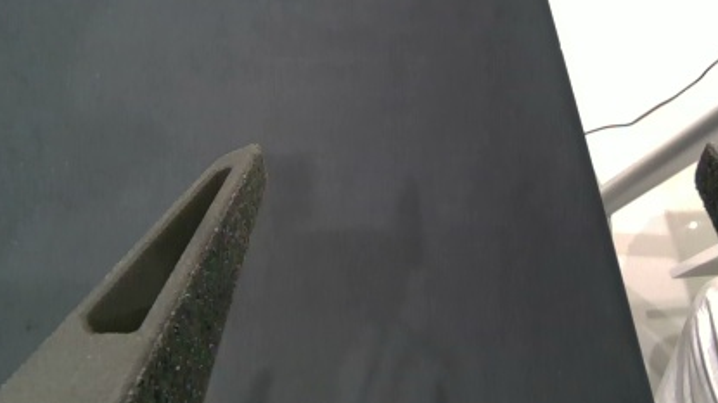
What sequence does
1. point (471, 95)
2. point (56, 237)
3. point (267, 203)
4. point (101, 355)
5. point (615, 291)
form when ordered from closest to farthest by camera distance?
point (101, 355) → point (56, 237) → point (267, 203) → point (615, 291) → point (471, 95)

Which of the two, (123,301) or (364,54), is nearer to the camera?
(123,301)

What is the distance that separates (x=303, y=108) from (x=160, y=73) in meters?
0.095

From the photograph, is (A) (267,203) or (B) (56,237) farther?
(A) (267,203)

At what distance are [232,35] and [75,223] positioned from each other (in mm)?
164

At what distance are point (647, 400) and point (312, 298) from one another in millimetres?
243

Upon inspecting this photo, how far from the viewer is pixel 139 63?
386 millimetres

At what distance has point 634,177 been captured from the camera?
983 millimetres

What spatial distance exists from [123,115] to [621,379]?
0.375m

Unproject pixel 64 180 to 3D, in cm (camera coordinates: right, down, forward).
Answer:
(-16.9, -1.2, 34.8)

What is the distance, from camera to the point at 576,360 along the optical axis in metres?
0.374

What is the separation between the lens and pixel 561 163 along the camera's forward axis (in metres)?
0.431

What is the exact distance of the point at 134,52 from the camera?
1.275 ft

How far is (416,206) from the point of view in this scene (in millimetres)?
392

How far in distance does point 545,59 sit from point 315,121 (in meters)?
0.213

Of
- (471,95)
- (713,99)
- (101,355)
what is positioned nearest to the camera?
(101,355)

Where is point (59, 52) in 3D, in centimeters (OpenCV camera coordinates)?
(-18.8, -9.5, 37.8)

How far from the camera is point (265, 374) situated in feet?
1.094

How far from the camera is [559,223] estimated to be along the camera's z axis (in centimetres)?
41.0

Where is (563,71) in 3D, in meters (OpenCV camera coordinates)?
(0.177, -0.113, 0.467)

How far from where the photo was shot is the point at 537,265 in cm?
39.4

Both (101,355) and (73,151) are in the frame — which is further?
(73,151)

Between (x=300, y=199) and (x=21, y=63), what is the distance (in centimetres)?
18.9
